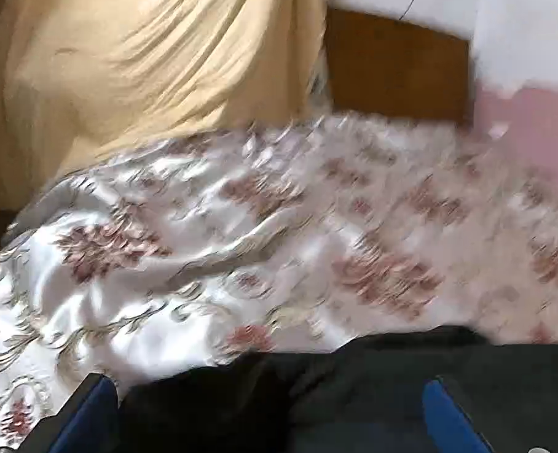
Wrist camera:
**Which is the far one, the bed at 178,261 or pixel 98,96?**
pixel 98,96

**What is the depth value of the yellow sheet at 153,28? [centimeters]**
100.8 cm

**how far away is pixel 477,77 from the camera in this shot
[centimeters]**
154.5 cm

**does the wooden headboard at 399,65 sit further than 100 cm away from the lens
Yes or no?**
yes

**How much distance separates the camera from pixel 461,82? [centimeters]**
153.8 cm

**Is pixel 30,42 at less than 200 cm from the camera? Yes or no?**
yes

